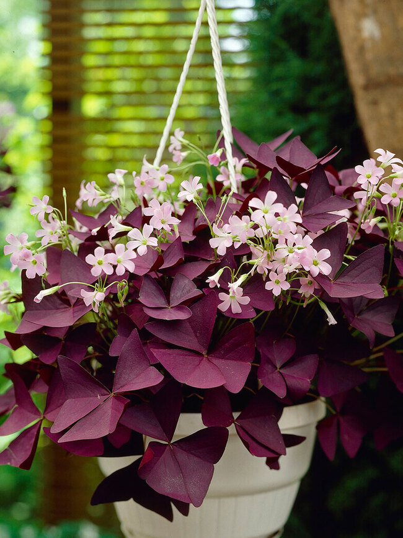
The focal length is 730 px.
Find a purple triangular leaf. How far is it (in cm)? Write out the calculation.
Pixel: (134, 367)
Endpoints: (134, 329), (135, 390)
Size in pixels = sqrt((135 - 134)^2 + (390 - 329)^2) = 61 px
Actual size: about 4.2 cm
Depth = focal length * actual size / size in pixels = 730 * 4.2 / 61 = 50.3 cm
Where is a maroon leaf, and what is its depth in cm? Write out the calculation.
Pixel: (136, 491)
Endpoints: (102, 481), (188, 510)
Size in pixels = sqrt((188 - 102)^2 + (510 - 481)^2) = 91 px
Actual size: about 6.6 cm
Depth = focal length * actual size / size in pixels = 730 * 6.6 / 91 = 52.9 cm
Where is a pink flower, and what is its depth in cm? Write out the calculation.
Pixel: (160, 215)
Endpoints: (149, 205), (174, 224)
Size in pixels = sqrt((174 - 149)^2 + (224 - 205)^2) = 31 px
Actual size: about 2.3 cm
Depth = focal length * actual size / size in pixels = 730 * 2.3 / 31 = 54.2 cm
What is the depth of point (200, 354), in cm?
51.5
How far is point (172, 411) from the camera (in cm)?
52.2
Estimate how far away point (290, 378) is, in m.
0.543
